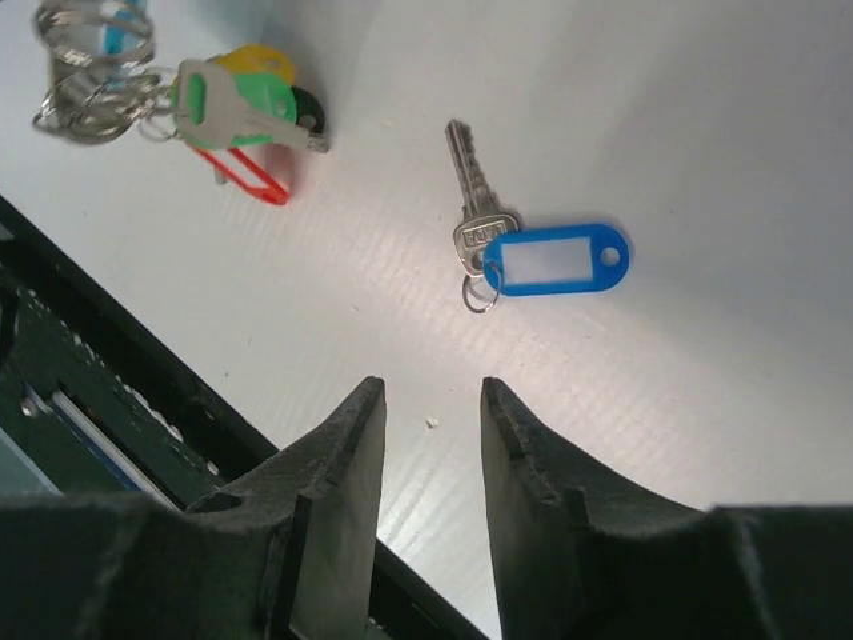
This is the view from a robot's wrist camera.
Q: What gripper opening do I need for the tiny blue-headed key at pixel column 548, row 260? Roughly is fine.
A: Around 0.02 metres, I'd say.
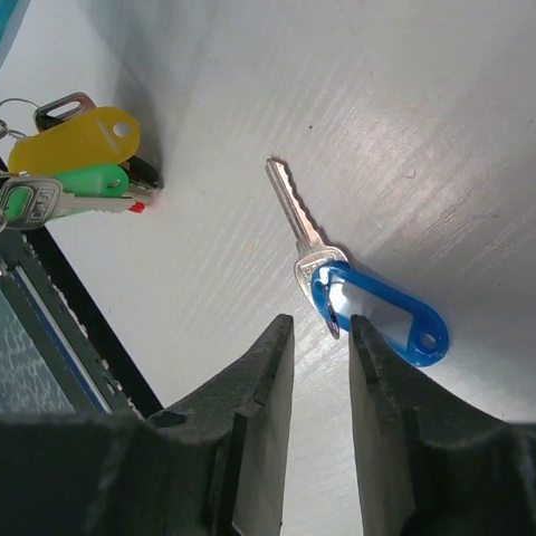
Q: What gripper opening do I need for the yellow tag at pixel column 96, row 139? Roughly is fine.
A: Around 0.02 metres, I'd say.
